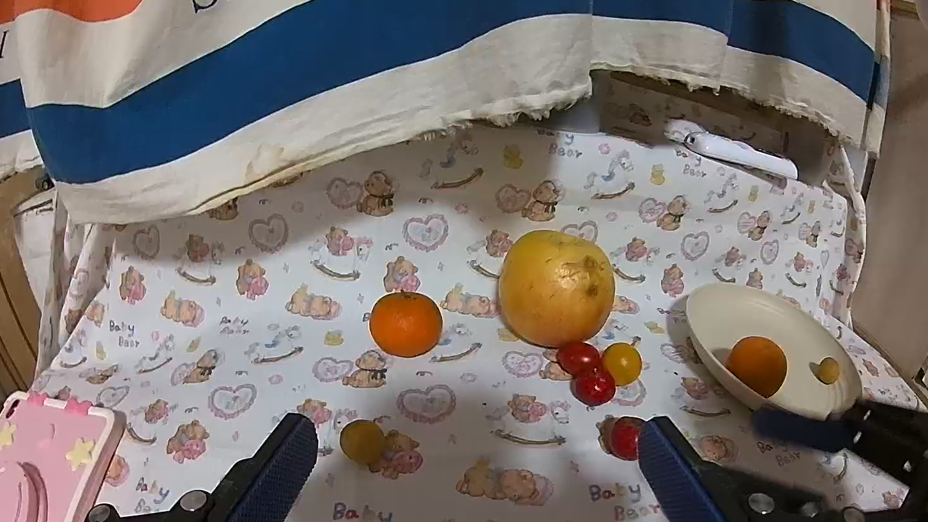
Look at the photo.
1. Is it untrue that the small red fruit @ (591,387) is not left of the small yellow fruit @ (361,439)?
No
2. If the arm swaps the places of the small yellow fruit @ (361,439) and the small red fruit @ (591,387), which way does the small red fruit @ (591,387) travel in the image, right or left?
Left
